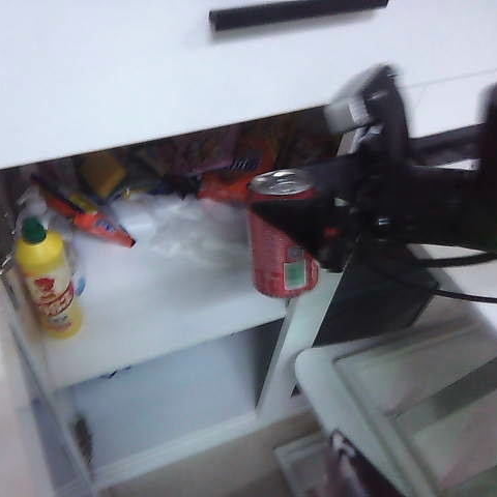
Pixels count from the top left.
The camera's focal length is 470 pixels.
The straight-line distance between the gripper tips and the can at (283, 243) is 321 mm.
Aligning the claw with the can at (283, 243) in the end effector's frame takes 87 mm to the right and 110 mm down.
